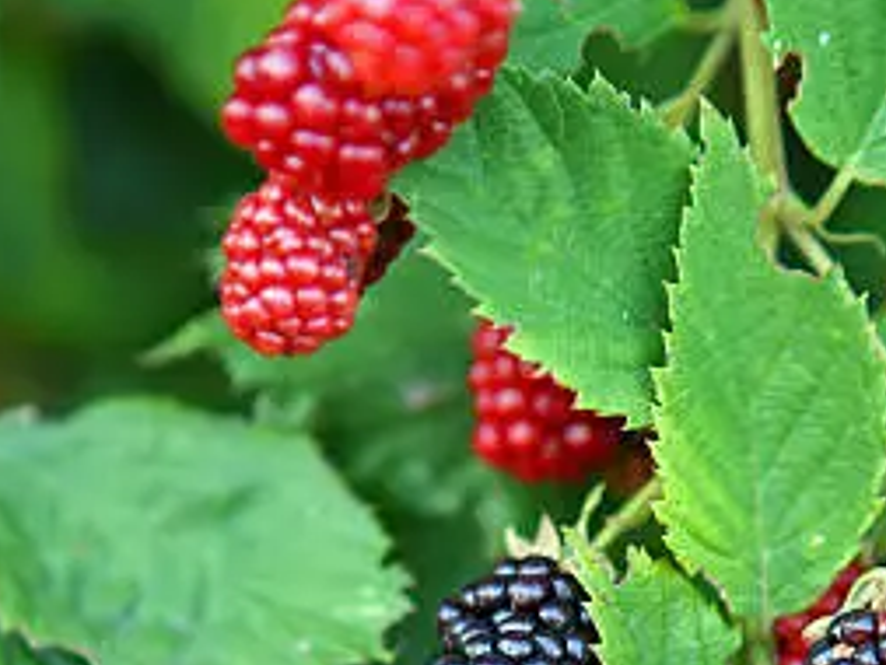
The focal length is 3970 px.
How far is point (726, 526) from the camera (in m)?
0.336
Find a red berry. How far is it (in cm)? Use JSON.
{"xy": [323, 110], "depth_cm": 32.8}
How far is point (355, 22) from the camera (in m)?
0.320
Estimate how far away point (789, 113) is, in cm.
34.6
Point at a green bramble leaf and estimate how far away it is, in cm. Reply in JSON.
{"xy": [765, 404], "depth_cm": 33.7}
